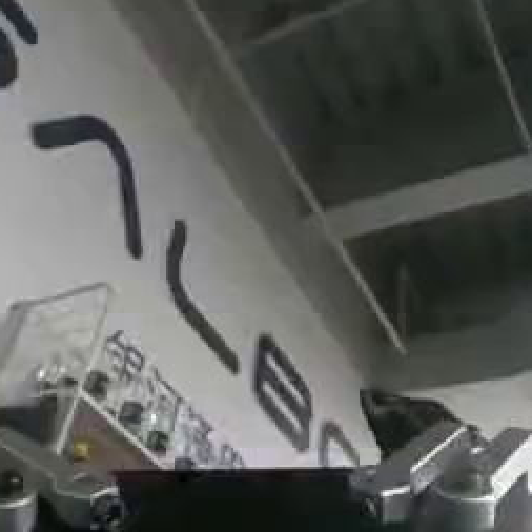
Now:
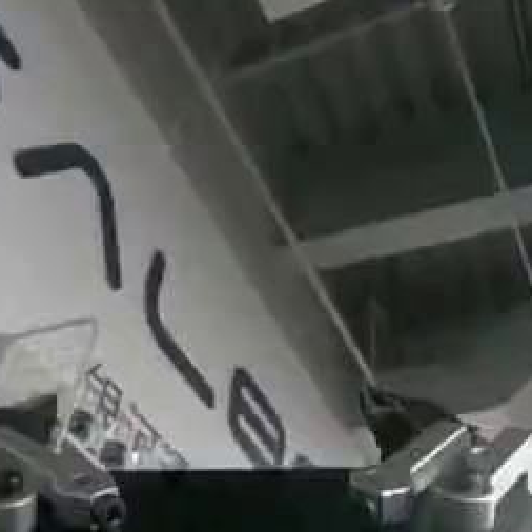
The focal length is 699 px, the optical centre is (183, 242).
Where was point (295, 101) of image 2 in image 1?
[316, 68]
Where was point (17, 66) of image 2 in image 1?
[34, 40]
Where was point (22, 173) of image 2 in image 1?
[40, 146]
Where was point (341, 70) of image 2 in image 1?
[362, 34]
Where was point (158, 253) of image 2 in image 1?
[179, 223]
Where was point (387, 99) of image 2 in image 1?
[411, 62]
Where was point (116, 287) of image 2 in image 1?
[137, 255]
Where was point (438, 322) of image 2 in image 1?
[468, 289]
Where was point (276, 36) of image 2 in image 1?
[294, 2]
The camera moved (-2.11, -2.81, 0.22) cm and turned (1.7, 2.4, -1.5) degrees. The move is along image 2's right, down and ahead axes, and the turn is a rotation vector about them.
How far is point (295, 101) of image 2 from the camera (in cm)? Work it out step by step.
Same point in image 1: (316, 68)
Lens distortion: small
Without the rotation = (316, 68) rotated by (-1.7, -2.4, 1.5) degrees = (289, 94)
Parallax in y = 94 - 101 = -7 px, too small to triangulate
Depth by eye: about 256.4 cm
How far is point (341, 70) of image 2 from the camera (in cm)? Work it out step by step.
Same point in image 1: (362, 34)
Lens distortion: small
Without the rotation = (362, 34) rotated by (-1.7, -2.4, 1.5) degrees = (335, 63)
Parallax in y = 63 - 70 = -7 px, too small to triangulate
Depth by eye: about 244.8 cm
